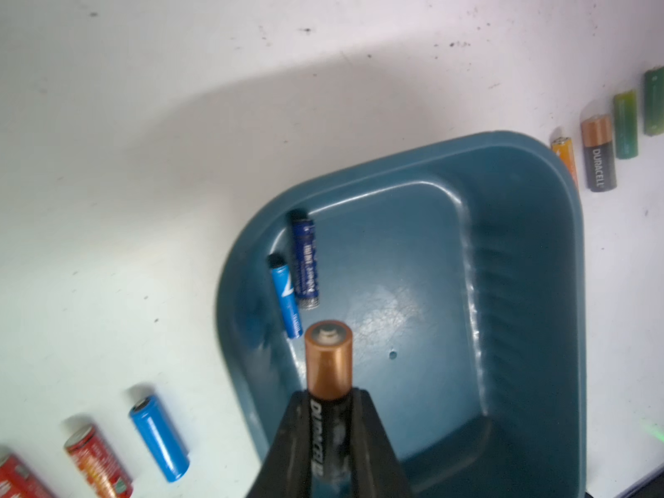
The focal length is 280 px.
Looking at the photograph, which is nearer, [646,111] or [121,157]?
[121,157]

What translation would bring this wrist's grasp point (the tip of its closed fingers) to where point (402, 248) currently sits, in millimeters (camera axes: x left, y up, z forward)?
(-44, 50, 83)

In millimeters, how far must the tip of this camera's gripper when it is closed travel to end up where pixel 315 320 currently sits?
82

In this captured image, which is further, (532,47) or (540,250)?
(532,47)

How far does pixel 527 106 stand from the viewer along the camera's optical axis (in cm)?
17.8

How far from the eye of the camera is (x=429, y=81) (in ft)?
0.532

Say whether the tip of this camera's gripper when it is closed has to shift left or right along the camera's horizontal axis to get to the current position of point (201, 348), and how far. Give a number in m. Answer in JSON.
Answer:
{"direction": "left", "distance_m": 0.079}

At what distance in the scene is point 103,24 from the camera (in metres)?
0.128

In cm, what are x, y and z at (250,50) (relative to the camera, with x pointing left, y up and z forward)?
(4.1, 9.5, 14.1)

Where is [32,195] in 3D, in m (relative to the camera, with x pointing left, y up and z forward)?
(0.144, 0.024, 0.135)

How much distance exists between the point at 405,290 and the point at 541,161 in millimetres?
101

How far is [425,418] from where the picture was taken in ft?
0.694

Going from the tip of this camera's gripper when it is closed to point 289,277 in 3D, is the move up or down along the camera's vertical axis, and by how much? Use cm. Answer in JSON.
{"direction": "up", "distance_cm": 3.4}

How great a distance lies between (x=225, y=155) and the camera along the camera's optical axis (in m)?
0.149

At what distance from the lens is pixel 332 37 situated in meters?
0.147

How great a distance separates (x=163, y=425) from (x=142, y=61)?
181 millimetres

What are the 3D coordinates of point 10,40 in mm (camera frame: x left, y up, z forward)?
(141, 86, 123)

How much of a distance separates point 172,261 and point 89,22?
4.29 inches

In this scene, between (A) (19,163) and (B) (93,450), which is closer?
(A) (19,163)

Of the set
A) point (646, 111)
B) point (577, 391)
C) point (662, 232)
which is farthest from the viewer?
point (662, 232)

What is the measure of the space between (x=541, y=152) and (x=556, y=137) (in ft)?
0.354

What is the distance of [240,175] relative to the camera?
0.499 feet

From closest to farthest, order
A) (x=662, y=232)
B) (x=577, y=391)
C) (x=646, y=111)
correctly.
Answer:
(x=577, y=391)
(x=646, y=111)
(x=662, y=232)

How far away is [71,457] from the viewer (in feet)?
0.500

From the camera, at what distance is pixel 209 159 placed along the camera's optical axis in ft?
0.485

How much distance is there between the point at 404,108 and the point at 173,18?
12.4 cm

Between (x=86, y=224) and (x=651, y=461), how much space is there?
53.3cm
